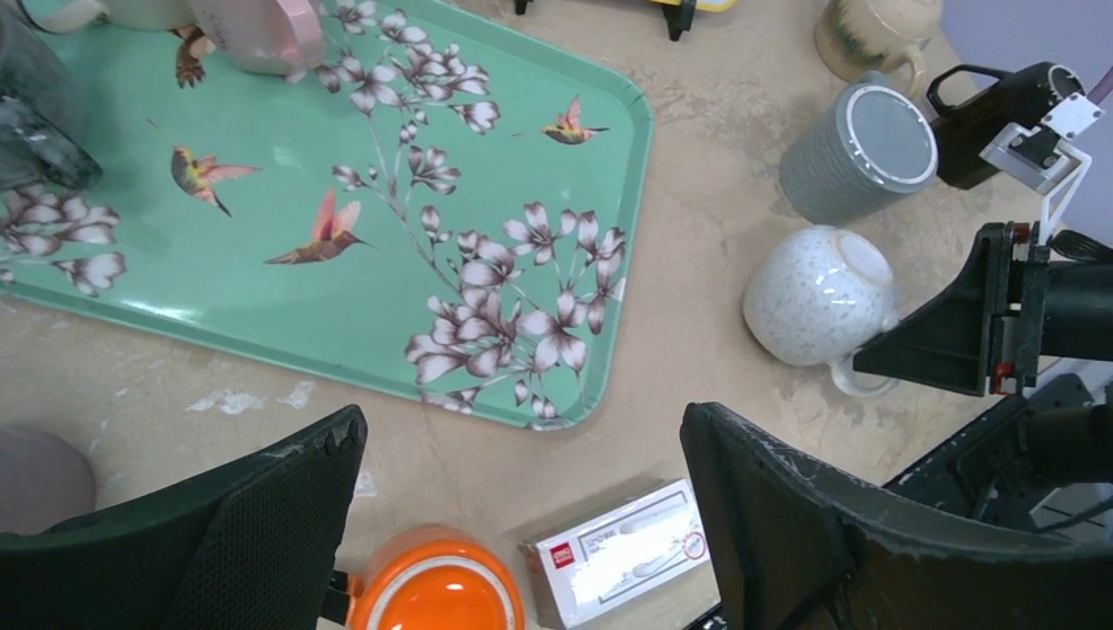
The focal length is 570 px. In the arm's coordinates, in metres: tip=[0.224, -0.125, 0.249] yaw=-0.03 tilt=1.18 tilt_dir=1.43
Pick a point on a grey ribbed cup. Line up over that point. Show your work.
Grey ribbed cup: pixel (860, 163)
Where the gripper would land: (449, 473)
Offset right in the picture: about 0.292 m
Offset up in the picture: about 0.237 m
Picture right, in the arm's axes = (cos(yaw), sin(yaw)) = (cos(-0.03), sin(-0.03)) = (1.000, -0.030)
Picture up, in the arm's axes = (-sin(yaw), cos(yaw)) = (0.030, 1.000)
Move = offset right * picture right + offset up * picture up = 0.292 * (1.000, -0.030) + 0.237 * (0.030, 1.000) = (0.299, 0.228) m
Goal = tip + move = (0.224, -0.125) + (0.299, 0.228) = (0.523, 0.103) m
Distance to move = sqrt(0.299^2 + 0.228^2) = 0.376 m
Lined up before the move (within 0.02 m)? 0.376 >= 0.02, so no
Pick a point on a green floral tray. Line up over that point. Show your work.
Green floral tray: pixel (357, 226)
Where the gripper would land: (449, 473)
Offset right in the picture: about -0.075 m
Offset up in the picture: about 0.161 m
Picture right, in the arm's axes = (cos(yaw), sin(yaw)) = (cos(-0.03), sin(-0.03)) = (1.000, -0.030)
Picture up, in the arm's axes = (-sin(yaw), cos(yaw)) = (0.030, 1.000)
Move = offset right * picture right + offset up * picture up = -0.075 * (1.000, -0.030) + 0.161 * (0.030, 1.000) = (-0.070, 0.163) m
Goal = tip + move = (0.224, -0.125) + (-0.070, 0.163) = (0.154, 0.038) m
Distance to move = sqrt((-0.070)^2 + 0.163^2) = 0.177 m
Lined up before the move (within 0.02 m)? 0.177 >= 0.02, so no
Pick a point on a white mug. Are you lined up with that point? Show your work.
White mug: pixel (820, 292)
Where the gripper would land: (449, 473)
Offset right in the picture: about 0.236 m
Offset up in the picture: about 0.122 m
Picture right, in the arm's axes = (cos(yaw), sin(yaw)) = (cos(-0.03), sin(-0.03)) = (1.000, -0.030)
Picture up, in the arm's axes = (-sin(yaw), cos(yaw)) = (0.030, 1.000)
Move = offset right * picture right + offset up * picture up = 0.236 * (1.000, -0.030) + 0.122 * (0.030, 1.000) = (0.240, 0.115) m
Goal = tip + move = (0.224, -0.125) + (0.240, 0.115) = (0.464, -0.010) m
Distance to move = sqrt(0.240^2 + 0.115^2) = 0.266 m
Lined up (within 0.02 m)? 0.266 >= 0.02, so no
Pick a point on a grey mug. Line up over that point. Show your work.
Grey mug: pixel (40, 95)
Where the gripper would land: (449, 473)
Offset right in the picture: about -0.233 m
Offset up in the picture: about 0.181 m
Picture right, in the arm's axes = (cos(yaw), sin(yaw)) = (cos(-0.03), sin(-0.03)) = (1.000, -0.030)
Picture up, in the arm's axes = (-sin(yaw), cos(yaw)) = (0.030, 1.000)
Move = offset right * picture right + offset up * picture up = -0.233 * (1.000, -0.030) + 0.181 * (0.030, 1.000) = (-0.228, 0.188) m
Goal = tip + move = (0.224, -0.125) + (-0.228, 0.188) = (-0.004, 0.063) m
Distance to move = sqrt((-0.228)^2 + 0.188^2) = 0.296 m
Lined up before the move (within 0.02 m)? 0.296 >= 0.02, so no
